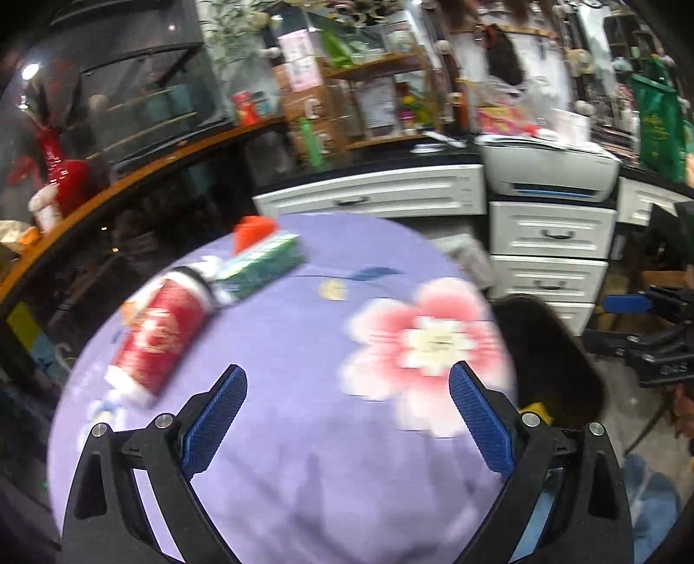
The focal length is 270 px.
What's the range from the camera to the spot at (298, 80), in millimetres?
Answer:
790 mm
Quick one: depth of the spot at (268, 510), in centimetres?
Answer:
12.7 cm
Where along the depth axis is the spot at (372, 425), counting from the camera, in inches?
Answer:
6.6 in
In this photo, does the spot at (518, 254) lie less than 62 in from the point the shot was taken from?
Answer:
Yes
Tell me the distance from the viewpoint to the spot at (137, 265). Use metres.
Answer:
1.644 m
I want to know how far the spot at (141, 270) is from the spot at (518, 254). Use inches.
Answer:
91.2 in
